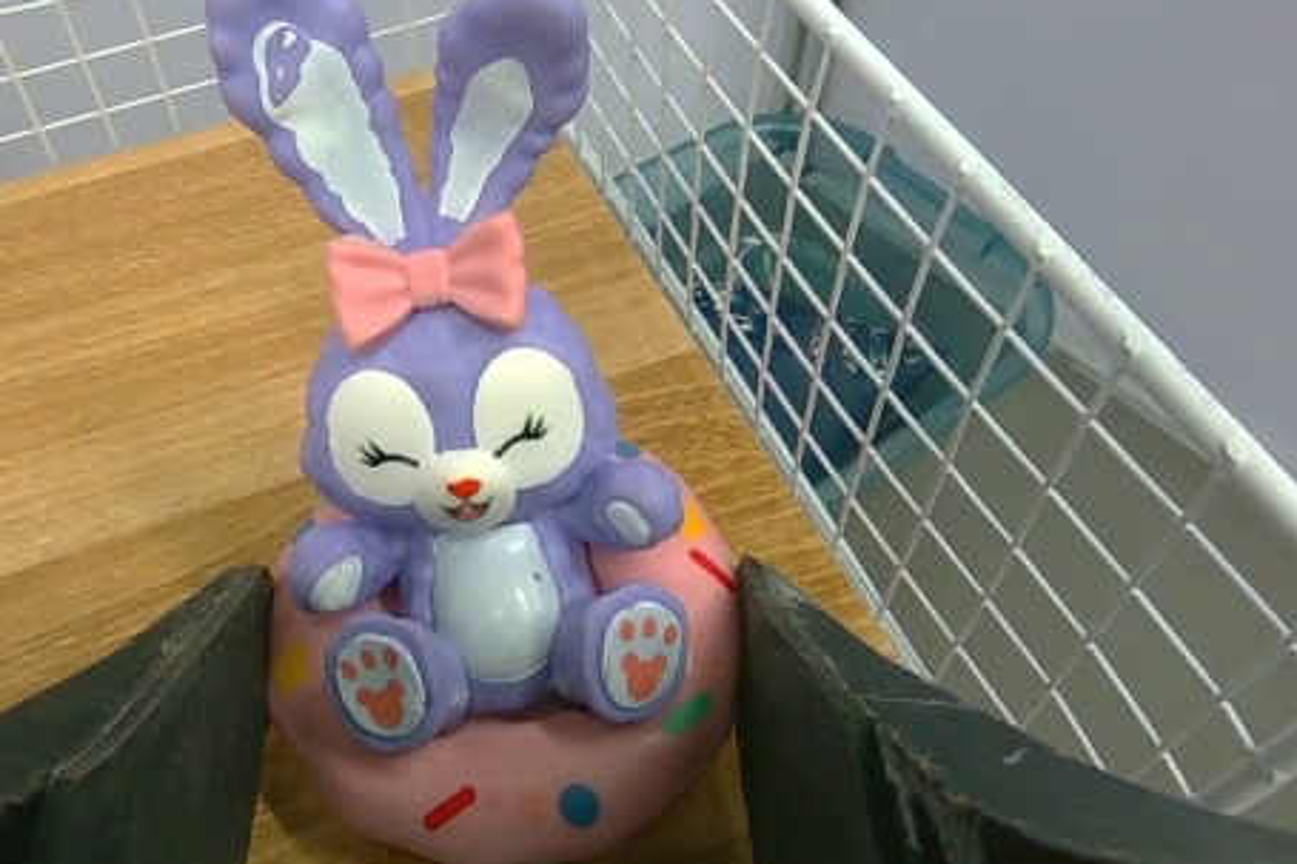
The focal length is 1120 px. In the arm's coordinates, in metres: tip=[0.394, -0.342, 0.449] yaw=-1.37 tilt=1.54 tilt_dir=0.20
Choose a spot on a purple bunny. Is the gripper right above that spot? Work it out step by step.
Purple bunny: at (463, 420)
Where the gripper would land: (500, 595)
Error right in the picture ≈ -0.002 m
Error up in the picture ≈ -0.003 m
Picture right, in the arm's axes = (cos(yaw), sin(yaw)) = (cos(-1.37), sin(-1.37)) = (0.199, -0.980)
Picture up, in the arm's axes = (-sin(yaw), cos(yaw)) = (0.980, 0.199)
Move = error right × picture right + error up × picture up = -0.002 × (0.199, -0.980) + (-0.003) × (0.980, 0.199) = (-0.003, 0.001) m
New position = tip + move = (0.394, -0.342) + (-0.003, 0.001) = (0.391, -0.341) m
Length of the move = √((-0.003)² + 0.001²) = 0.003 m
Lined up (within 0.02 m)? 0.003 < 0.02, so yes
